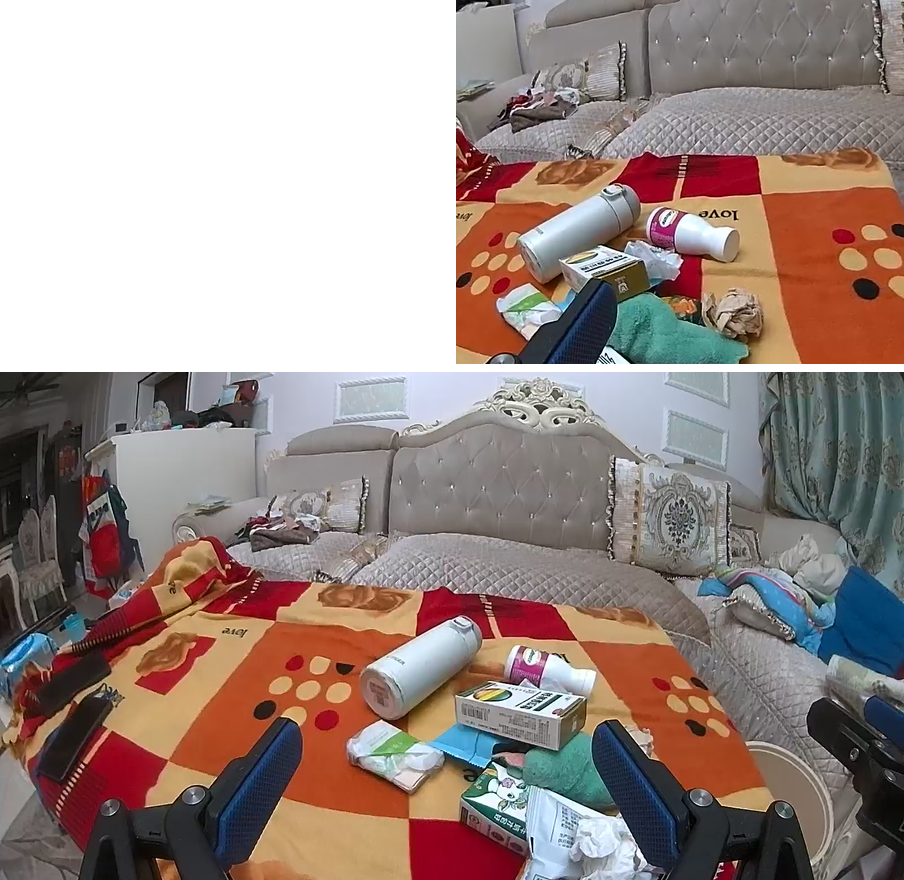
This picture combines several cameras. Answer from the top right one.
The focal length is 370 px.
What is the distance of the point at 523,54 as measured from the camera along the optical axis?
2.277m

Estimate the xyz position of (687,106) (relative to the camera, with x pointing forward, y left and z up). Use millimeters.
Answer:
(1429, -25, 289)

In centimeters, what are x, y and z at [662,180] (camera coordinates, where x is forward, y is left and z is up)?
(64.9, 3.1, 0.3)

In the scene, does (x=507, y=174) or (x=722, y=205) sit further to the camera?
(x=507, y=174)

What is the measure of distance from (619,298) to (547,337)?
207mm

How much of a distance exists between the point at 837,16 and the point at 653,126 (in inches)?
35.57

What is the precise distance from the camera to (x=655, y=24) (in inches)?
69.79

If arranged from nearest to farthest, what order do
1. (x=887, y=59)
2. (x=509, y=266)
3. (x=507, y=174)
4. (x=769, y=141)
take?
(x=509, y=266)
(x=507, y=174)
(x=769, y=141)
(x=887, y=59)

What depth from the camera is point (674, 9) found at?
5.610ft

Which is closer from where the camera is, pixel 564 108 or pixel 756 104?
pixel 756 104

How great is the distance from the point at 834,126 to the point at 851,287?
86.7cm

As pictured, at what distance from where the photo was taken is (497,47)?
2.060 m

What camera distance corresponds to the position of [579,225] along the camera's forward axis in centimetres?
45.0

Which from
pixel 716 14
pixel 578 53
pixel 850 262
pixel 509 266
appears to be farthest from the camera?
pixel 578 53

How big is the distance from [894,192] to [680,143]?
2.764 feet

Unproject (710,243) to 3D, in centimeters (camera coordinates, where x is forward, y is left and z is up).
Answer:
(40.8, -3.2, -6.8)

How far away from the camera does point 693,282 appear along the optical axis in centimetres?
39.5

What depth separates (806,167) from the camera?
0.599 meters

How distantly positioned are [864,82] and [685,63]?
0.838 metres

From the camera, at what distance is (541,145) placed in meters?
1.398

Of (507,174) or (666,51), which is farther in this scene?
(666,51)

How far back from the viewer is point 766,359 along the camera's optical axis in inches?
11.26

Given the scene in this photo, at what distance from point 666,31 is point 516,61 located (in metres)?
1.154
